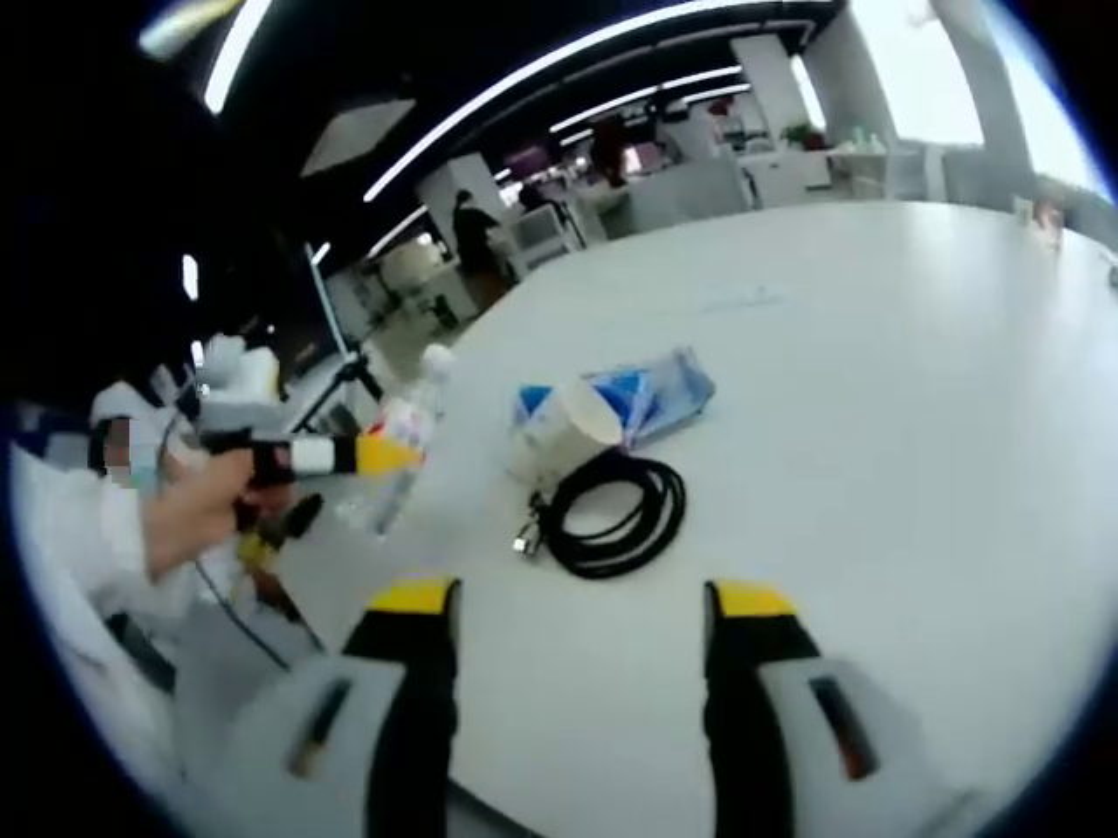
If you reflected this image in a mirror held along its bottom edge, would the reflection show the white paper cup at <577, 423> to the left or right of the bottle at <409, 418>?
right
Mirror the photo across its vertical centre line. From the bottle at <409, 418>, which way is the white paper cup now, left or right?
left
